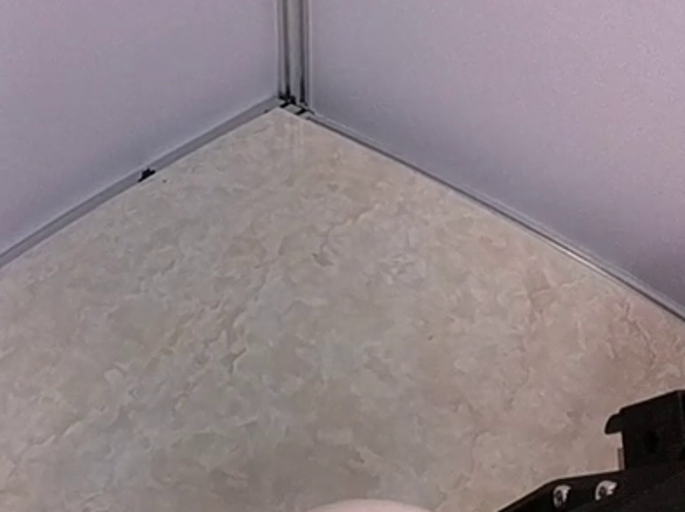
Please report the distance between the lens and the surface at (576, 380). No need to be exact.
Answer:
~49 centimetres
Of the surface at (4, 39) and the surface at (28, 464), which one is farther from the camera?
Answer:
the surface at (4, 39)
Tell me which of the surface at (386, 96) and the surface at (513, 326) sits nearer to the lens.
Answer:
the surface at (513, 326)
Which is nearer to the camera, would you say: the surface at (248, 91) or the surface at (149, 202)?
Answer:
the surface at (149, 202)
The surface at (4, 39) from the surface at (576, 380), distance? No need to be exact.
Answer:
~60 centimetres
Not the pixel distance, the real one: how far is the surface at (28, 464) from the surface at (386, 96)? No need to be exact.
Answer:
~59 centimetres
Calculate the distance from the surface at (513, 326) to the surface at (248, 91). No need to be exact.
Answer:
~47 centimetres
